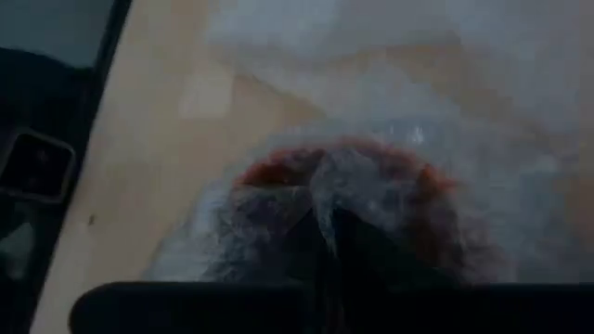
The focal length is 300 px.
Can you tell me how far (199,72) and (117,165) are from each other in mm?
95

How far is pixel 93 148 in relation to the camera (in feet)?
0.764

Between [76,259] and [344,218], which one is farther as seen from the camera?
[76,259]

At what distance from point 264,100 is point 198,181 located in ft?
0.251

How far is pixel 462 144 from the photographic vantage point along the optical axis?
0.190m

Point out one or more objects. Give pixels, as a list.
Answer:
- mug (327, 209)

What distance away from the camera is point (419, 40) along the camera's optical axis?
0.224 m

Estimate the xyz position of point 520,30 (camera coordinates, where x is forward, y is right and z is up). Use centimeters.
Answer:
(21.5, 16.1, 10.0)

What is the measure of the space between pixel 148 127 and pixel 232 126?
69 millimetres

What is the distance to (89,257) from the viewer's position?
205mm

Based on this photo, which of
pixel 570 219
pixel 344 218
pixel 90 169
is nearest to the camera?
pixel 344 218

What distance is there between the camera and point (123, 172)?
0.223m

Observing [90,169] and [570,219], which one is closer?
[570,219]

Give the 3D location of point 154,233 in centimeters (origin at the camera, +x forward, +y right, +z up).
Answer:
(20.5, -9.9, -4.4)

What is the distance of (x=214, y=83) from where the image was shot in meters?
0.237

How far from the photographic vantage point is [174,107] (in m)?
0.235

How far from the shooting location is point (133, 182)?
8.62 inches

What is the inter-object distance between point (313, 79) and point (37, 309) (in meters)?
0.247
